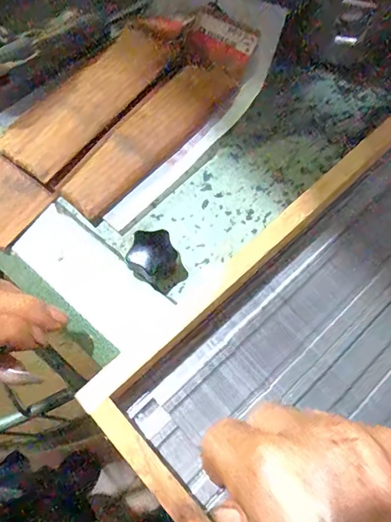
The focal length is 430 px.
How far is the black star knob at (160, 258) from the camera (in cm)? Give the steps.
Edges: (136, 231), (169, 292)
True size ≈ 4.2 cm
Size in the image = √((169 - 136)² + (292 - 231)²) = 69 px
Depth = focal length × true size / size in the image = 430 × 4.2 / 69 = 26.2 cm
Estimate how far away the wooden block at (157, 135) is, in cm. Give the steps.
Edges: (74, 207), (220, 71)
True size ≈ 13.8 cm
Size in the image = √((220 - 74)² + (207 - 71)²) = 200 px
Depth = focal length × true size / size in the image = 430 × 13.8 / 200 = 29.7 cm
